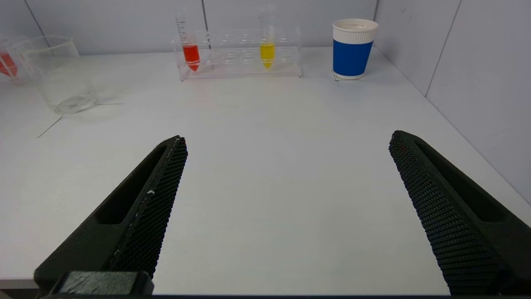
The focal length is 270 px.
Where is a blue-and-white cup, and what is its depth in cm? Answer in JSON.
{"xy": [354, 30], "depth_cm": 44.3}
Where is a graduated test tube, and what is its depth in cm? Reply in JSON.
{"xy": [185, 27], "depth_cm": 57.0}
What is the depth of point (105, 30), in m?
0.644
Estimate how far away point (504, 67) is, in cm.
28.9
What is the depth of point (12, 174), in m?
0.329
